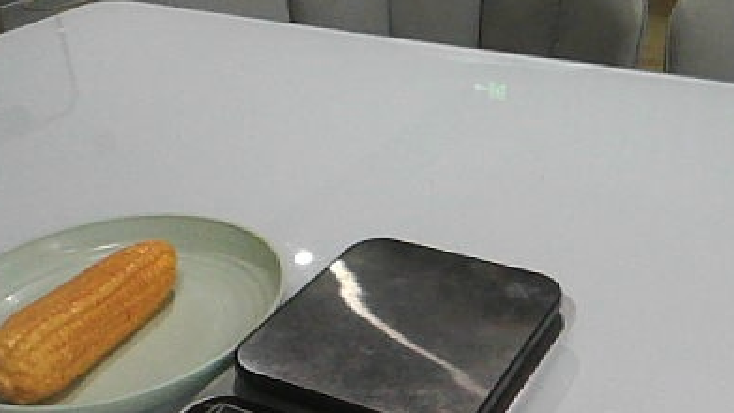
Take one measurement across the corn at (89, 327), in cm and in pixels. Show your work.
Physical span ≈ 4.4 cm
Edges: (57, 288), (109, 352)
Span in the image = √((109 − 57)² + (352 − 288)²) = 82 px
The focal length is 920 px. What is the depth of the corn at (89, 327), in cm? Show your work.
Distance from the camera = focal length × physical span / span in the image = 920 × 4.4 / 82 = 49.4 cm
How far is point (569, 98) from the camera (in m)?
0.868
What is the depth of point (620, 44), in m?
1.112
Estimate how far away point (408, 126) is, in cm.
81.7
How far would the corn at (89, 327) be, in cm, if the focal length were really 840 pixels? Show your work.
Distance from the camera = focal length × physical span / span in the image = 840 × 4.4 / 82 = 45.1 cm
